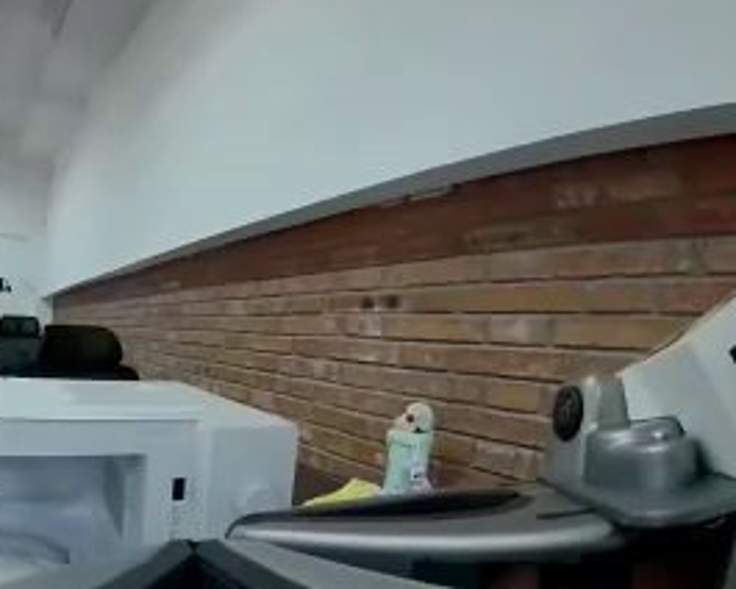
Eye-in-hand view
Input: Is the distance from the camera to the spot at (x=268, y=562) greater than the distance to the spot at (x=134, y=81)?
a: Yes b: No
Output: b
Input: Is the distance from the camera to the spot at (x=206, y=62) greater than the distance to the spot at (x=84, y=126)?
a: No b: Yes
Output: a
Input: Is the distance from the camera to the spot at (x=506, y=343) greater than the distance to the spot at (x=209, y=315)?
a: No b: Yes
Output: a
Input: Could you estimate how far the spot at (x=340, y=462) is from the camera?
a: 0.50 m b: 1.04 m
Output: b
